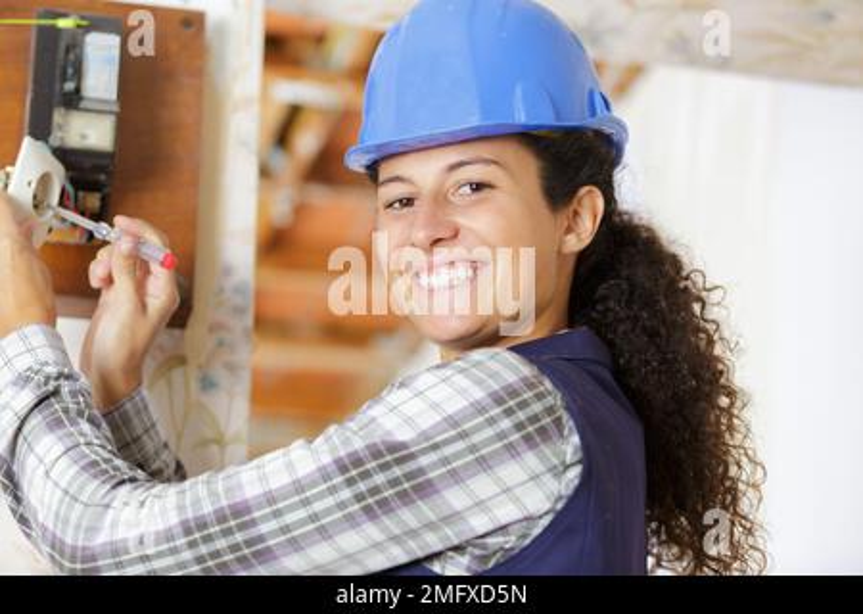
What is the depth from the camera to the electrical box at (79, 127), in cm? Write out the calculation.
Edge pixels: (79, 13), (66, 206)
Actual span across the view ≈ 17.8 cm
Span in the image = √((79 - 66)² + (206 - 13)²) = 193 px
Focal length ≈ 1990 px
Depth = focal length · actual span / span in the image = 1990 · 17.8 / 193 = 183.5 cm
